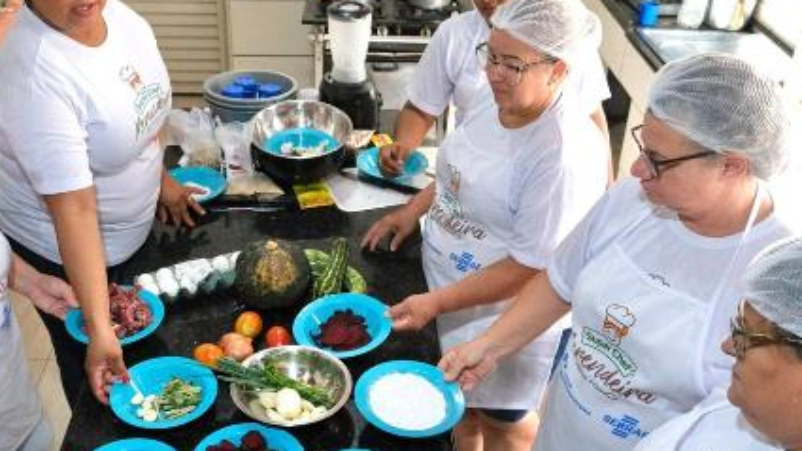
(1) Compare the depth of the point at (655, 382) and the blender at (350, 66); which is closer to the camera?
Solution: the point at (655, 382)
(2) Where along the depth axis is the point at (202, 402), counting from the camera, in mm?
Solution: 1968 millimetres
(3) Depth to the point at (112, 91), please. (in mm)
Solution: 2197 millimetres
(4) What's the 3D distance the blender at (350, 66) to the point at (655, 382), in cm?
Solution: 155.1 centimetres
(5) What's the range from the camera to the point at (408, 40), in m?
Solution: 3.852 metres
